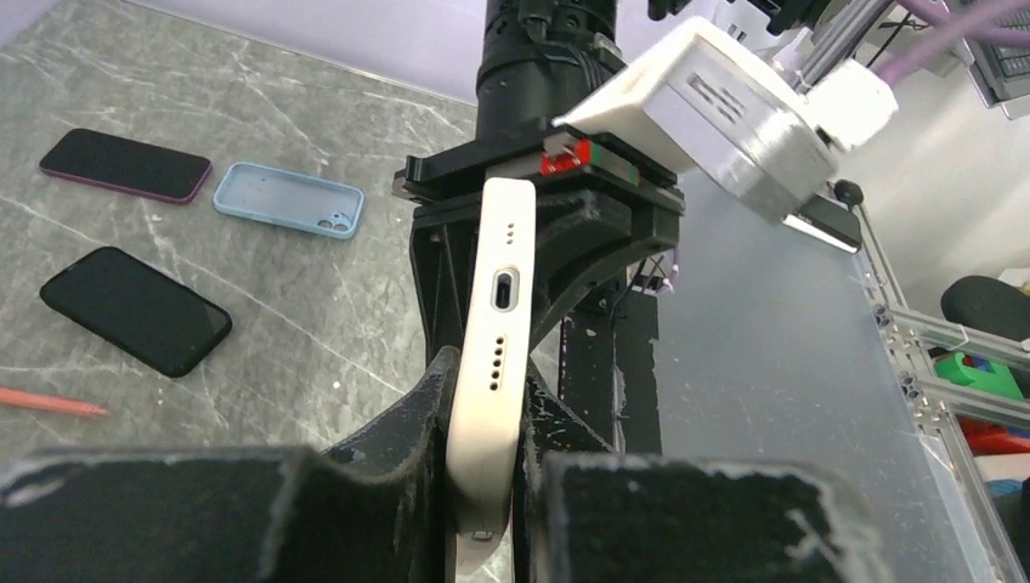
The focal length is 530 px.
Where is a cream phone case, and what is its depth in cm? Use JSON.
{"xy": [494, 352], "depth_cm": 9.6}
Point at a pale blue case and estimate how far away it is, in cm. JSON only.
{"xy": [266, 194], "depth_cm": 59.6}
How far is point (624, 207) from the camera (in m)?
0.177
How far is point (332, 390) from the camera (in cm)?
49.8
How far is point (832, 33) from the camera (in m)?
0.691
